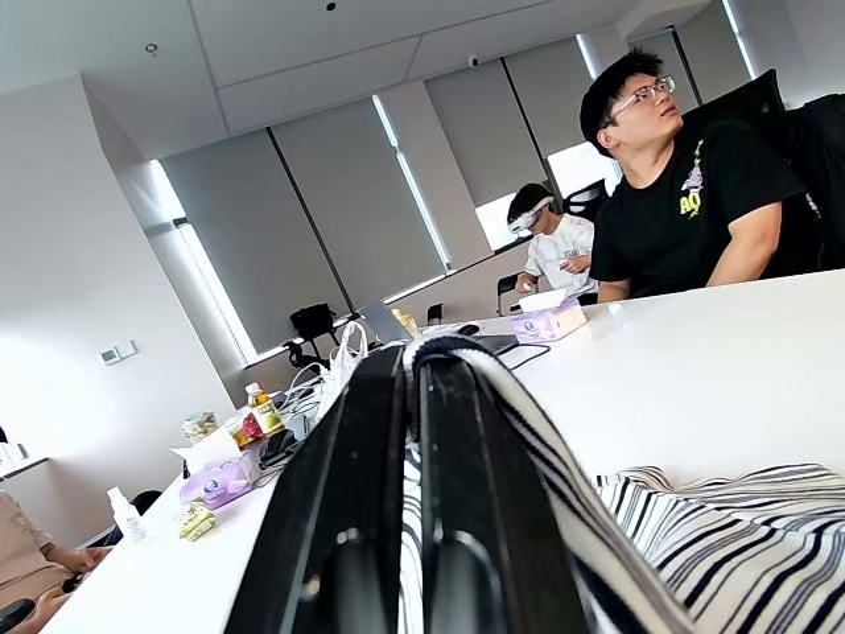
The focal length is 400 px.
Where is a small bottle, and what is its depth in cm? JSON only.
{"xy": [126, 517], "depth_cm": 71.5}
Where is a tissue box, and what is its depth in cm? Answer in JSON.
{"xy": [218, 482], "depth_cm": 74.8}
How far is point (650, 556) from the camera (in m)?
0.234
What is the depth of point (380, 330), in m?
1.008
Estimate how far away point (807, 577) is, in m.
0.193
